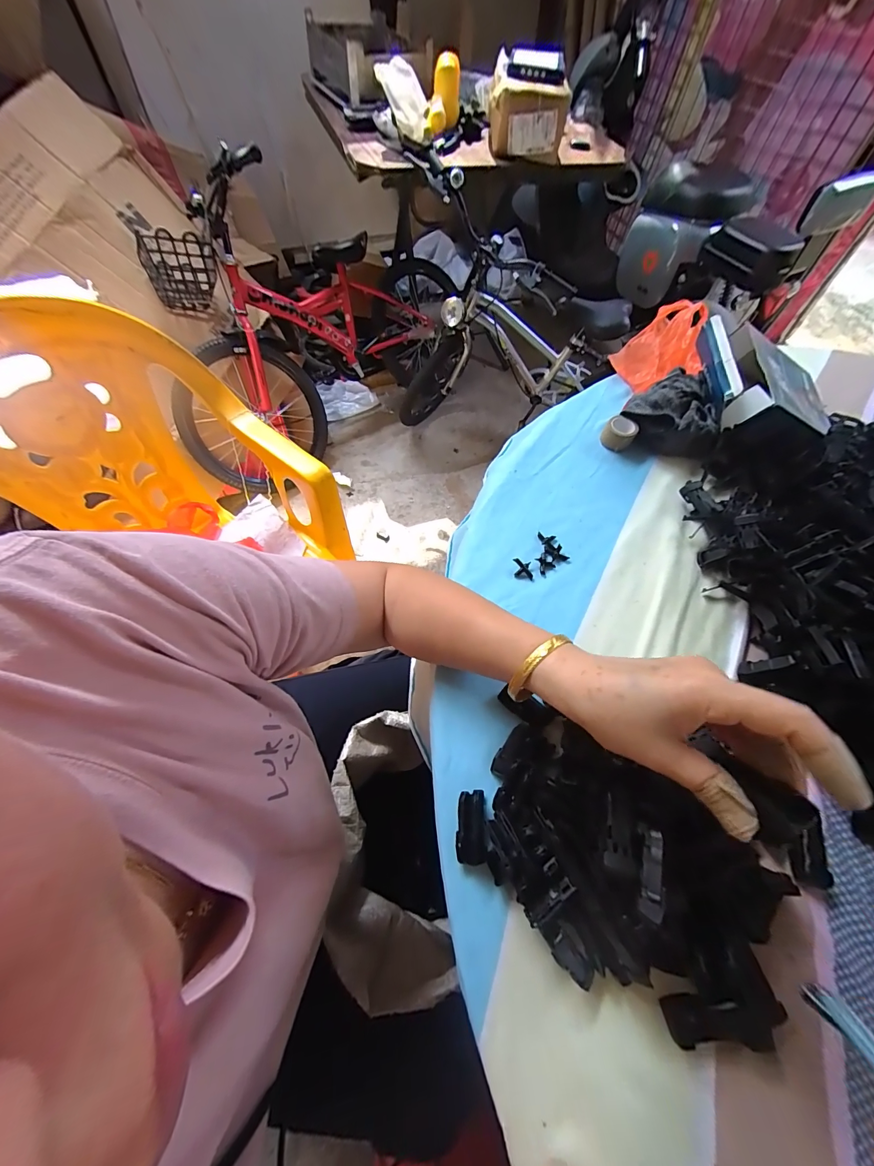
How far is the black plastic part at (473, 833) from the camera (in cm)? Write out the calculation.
Endpoints: (472, 791), (471, 867)
Actual span: about 5.6 cm
Apparent span = sqrt((472 - 471)^2 + (867 - 791)^2) = 76 px
Focal length: about 380 px
Distance = focal length * actual span / apparent span = 380 * 5.6 / 76 = 28.0 cm
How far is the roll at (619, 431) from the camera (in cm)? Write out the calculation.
Endpoints: (628, 418), (608, 450)
Actual span: about 4.6 cm
Apparent span = sqrt((628 - 608)^2 + (450 - 418)^2) = 38 px
Distance = focal length * actual span / apparent span = 380 * 4.6 / 38 = 46.0 cm
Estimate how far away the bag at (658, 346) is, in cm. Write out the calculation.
Endpoints: (609, 356), (704, 324)
Actual span: about 14.1 cm
Apparent span = sqrt((704 - 609)^2 + (356 - 324)^2) = 100 px
Distance = focal length * actual span / apparent span = 380 * 14.1 / 100 = 53.6 cm
